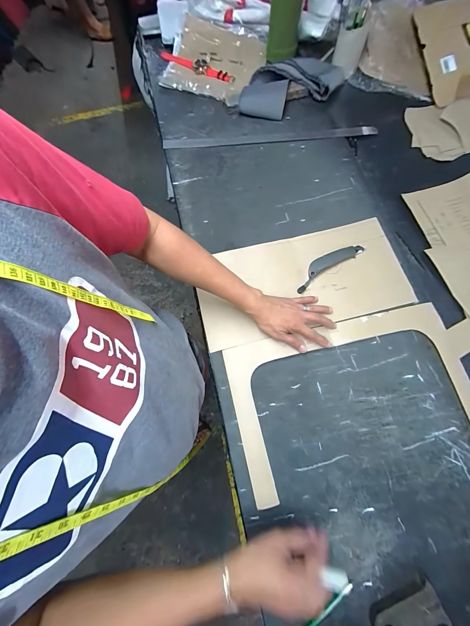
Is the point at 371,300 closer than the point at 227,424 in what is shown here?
No

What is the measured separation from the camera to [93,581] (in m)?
0.311

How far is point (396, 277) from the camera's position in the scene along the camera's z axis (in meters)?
0.573

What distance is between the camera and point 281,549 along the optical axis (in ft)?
1.169

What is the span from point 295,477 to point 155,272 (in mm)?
1341

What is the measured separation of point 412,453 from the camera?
46.6cm

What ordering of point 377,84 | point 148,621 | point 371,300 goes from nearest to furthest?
point 148,621
point 371,300
point 377,84

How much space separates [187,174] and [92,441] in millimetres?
678

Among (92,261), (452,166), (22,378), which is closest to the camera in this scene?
(22,378)

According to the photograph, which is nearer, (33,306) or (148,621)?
(33,306)

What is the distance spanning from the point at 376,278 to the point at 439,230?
242mm

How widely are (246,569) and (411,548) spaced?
1.001 feet

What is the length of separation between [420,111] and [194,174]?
72.5cm

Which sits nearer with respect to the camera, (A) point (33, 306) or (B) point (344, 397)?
(A) point (33, 306)

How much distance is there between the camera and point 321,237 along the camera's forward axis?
61.1 cm

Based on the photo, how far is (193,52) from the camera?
0.847 metres

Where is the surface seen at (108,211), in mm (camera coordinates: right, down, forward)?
(-143, -115, 279)

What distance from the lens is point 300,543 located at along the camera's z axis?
36.5 cm

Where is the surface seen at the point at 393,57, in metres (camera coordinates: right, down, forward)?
(0.495, -0.797, 0.769)

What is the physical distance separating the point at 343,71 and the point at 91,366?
1.065m

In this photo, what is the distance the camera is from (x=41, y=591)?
22.7 cm

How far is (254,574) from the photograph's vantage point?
0.335 metres

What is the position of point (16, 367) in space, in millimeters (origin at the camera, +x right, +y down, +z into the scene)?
(-149, 37, 168)
